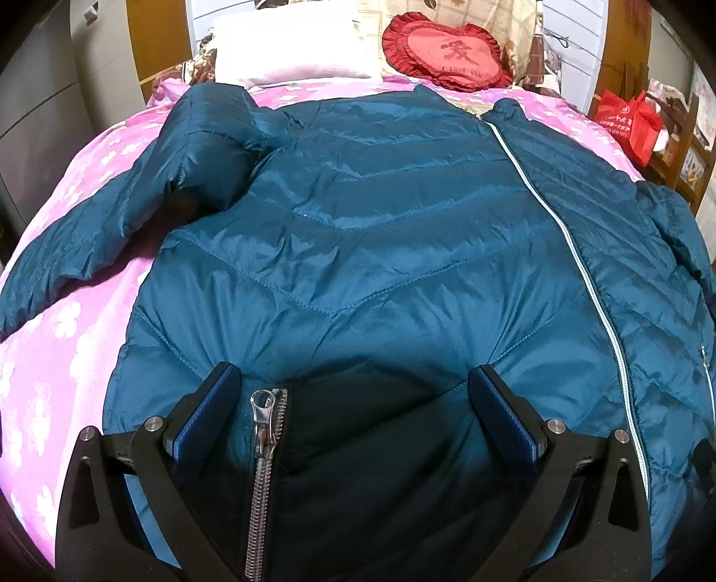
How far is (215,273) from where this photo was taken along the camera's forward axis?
124 millimetres

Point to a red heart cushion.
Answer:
[448, 54]

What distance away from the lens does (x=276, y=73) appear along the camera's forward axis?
48.3cm

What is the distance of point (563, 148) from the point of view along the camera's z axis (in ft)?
0.81

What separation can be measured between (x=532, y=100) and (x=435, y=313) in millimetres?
892

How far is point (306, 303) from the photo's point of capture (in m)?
0.12

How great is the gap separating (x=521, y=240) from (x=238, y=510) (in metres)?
0.19

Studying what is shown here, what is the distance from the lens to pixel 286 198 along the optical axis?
0.17 metres

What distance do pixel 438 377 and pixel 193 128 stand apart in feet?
0.68

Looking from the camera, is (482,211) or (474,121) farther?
(474,121)

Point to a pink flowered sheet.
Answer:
(58, 323)

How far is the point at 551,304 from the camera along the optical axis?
0.11m

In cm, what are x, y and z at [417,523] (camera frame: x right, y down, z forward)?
(2.1, 7.6, 6.6)

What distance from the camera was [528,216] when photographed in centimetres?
16.1

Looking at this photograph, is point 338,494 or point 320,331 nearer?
point 338,494

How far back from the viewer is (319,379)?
9.8 cm

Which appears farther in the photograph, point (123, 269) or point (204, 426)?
point (123, 269)

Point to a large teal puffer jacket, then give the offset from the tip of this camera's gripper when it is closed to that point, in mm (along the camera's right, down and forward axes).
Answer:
[381, 233], offset (14, -66, 13)

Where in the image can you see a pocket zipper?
(264,443)

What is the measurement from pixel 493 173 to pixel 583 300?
0.14m

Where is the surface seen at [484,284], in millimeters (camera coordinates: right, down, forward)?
(61, -4, 119)
